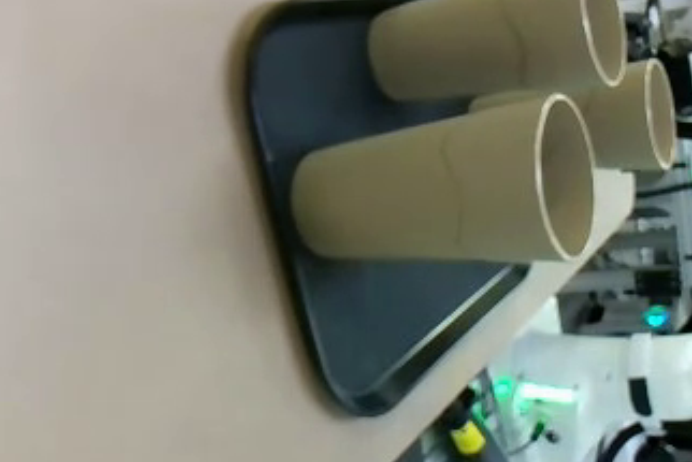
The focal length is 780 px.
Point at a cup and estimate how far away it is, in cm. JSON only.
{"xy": [538, 29], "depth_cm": 44.4}
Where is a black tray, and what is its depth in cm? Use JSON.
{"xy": [379, 319], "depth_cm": 51.6}
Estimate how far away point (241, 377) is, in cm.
40.3
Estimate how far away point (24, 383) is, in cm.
28.5
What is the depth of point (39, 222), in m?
0.295
